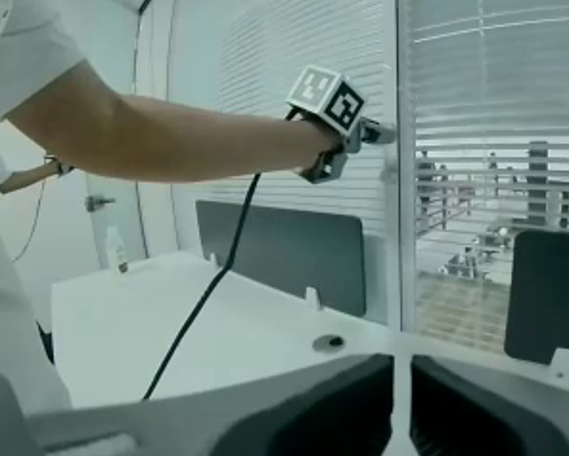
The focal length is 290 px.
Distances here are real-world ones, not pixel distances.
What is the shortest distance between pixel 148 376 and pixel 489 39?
0.893 m

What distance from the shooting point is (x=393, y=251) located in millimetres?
552

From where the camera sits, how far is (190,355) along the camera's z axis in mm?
631

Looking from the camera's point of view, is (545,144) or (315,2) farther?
(315,2)

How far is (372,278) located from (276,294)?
1.100 feet

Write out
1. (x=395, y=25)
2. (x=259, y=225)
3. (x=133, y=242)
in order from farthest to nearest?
1. (x=133, y=242)
2. (x=259, y=225)
3. (x=395, y=25)

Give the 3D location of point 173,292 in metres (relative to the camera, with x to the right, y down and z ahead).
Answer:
(-0.361, 0.202, 0.972)

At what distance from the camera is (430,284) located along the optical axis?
50.9 cm

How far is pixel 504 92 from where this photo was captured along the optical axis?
1.127 feet

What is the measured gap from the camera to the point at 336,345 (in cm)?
57.3

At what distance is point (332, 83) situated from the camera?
35.1 cm

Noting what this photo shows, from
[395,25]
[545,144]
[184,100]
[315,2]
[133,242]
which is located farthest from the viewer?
[133,242]

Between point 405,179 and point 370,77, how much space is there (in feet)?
0.748

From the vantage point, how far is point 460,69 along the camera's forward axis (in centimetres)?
39.5

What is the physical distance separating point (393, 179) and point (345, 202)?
0.449 ft

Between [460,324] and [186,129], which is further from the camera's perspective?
[460,324]

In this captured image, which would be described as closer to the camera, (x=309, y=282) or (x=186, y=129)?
(x=186, y=129)

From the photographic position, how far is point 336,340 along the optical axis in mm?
591

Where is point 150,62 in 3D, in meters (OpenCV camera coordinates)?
(-0.872, -0.959, 1.680)

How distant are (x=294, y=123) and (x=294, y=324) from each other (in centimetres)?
47.4

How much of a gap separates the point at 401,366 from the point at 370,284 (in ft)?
0.649

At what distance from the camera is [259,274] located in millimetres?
929

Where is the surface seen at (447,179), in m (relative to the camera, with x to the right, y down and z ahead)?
(0.281, -0.088, 0.449)
